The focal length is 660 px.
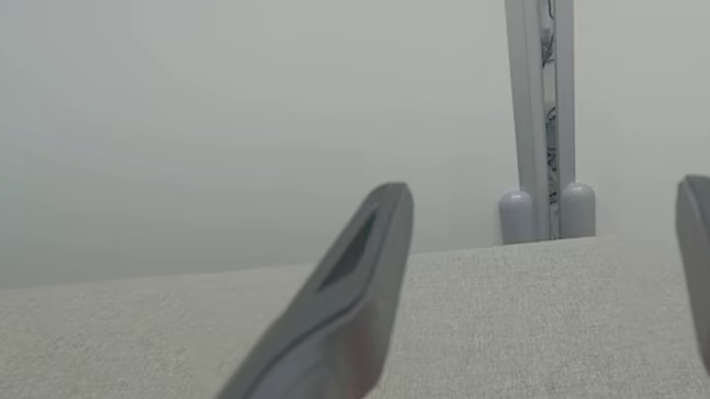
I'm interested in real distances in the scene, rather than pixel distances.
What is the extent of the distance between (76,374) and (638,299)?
1.115 feet

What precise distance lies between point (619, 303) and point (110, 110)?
61.9 cm

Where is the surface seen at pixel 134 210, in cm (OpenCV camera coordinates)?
(-24.8, 0.9, 86.6)

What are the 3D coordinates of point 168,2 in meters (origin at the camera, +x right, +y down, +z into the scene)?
(-0.184, -0.203, 0.729)

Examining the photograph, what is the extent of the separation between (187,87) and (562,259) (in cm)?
49.2

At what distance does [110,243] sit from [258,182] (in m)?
0.205

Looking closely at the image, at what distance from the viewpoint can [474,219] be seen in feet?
2.601

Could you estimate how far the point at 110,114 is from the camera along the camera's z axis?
0.807m

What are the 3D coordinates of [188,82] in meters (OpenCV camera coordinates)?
(-0.172, -0.128, 0.770)

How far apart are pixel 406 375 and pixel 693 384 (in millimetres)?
151

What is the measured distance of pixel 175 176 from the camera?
83.3 centimetres

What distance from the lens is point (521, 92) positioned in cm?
70.3

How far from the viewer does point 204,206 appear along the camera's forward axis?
845 millimetres

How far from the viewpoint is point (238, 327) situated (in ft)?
1.505

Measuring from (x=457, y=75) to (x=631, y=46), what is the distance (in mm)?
194

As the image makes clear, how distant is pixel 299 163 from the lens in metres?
0.796

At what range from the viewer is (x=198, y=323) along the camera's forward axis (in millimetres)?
475

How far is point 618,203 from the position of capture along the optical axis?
754 mm
